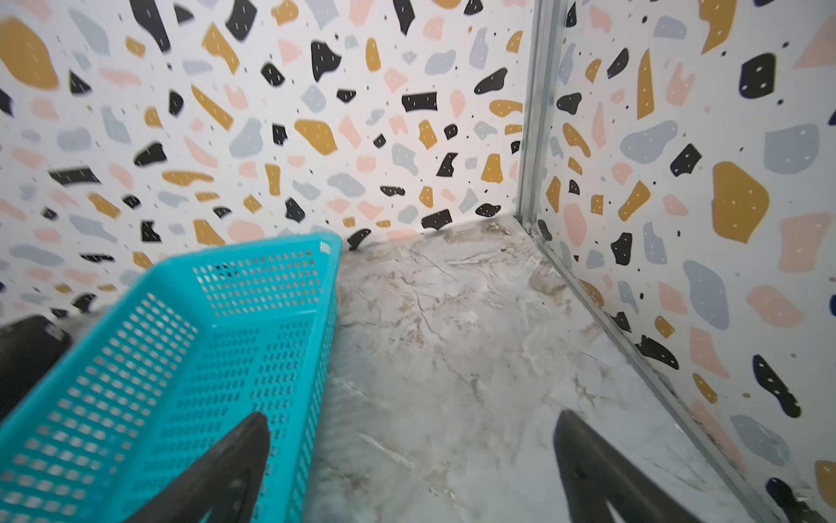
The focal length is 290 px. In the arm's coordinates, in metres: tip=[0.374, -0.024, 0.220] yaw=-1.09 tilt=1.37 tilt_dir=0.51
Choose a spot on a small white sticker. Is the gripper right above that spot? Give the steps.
Small white sticker: pixel (325, 247)
Spot straight below the gripper: below the picture
Offset right in the picture ≈ -0.132 m
Offset up in the picture ≈ 0.261 m
Picture right, in the arm's axes = (cos(yaw), sin(yaw)) = (cos(-1.09), sin(-1.09)) = (0.462, -0.887)
Picture up, in the arm's axes = (-sin(yaw), cos(yaw)) = (0.887, 0.462)
Move = offset right · picture right + offset up · picture up = -0.132 · (0.462, -0.887) + 0.261 · (0.887, 0.462) = (0.171, 0.238) m
New position = tip + move = (0.374, -0.024) + (0.171, 0.238) = (0.545, 0.214) m
Length of the move = √(0.171² + 0.238²) = 0.293 m
Lined up (within 0.02 m)? 0.293 ≥ 0.02, so no
